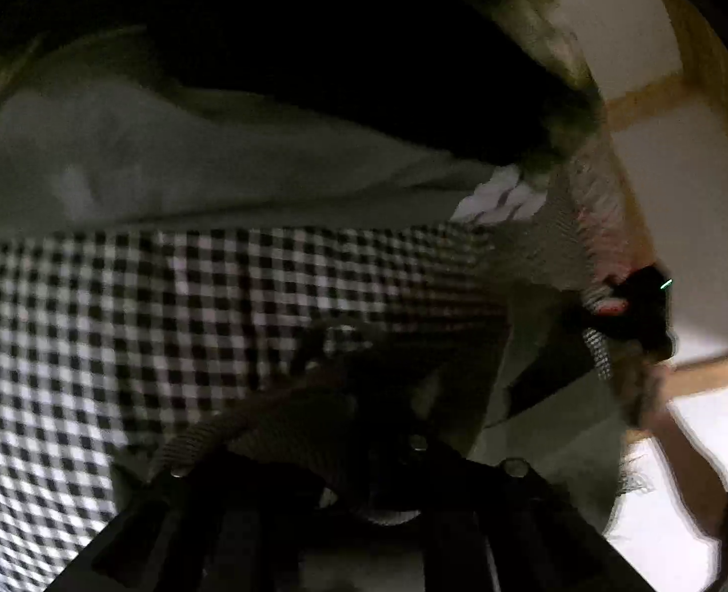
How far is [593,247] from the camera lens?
0.703 metres

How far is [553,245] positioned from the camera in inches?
20.12

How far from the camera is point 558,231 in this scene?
56.1cm

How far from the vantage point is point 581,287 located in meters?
0.596

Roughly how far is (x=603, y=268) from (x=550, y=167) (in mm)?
688

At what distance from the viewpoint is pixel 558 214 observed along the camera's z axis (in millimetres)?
604

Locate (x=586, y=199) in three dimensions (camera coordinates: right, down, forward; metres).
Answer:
(0.675, -0.301, 0.720)

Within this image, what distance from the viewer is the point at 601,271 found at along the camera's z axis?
0.686 m

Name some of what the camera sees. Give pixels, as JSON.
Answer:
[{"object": "black-and-white checked bedsheet", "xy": [104, 320]}, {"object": "grey knit sweater", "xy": [265, 429]}]

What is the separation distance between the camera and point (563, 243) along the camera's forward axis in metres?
0.564

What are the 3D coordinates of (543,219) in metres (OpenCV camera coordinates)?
(0.347, -0.151, 0.511)

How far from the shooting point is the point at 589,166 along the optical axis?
2.353 feet
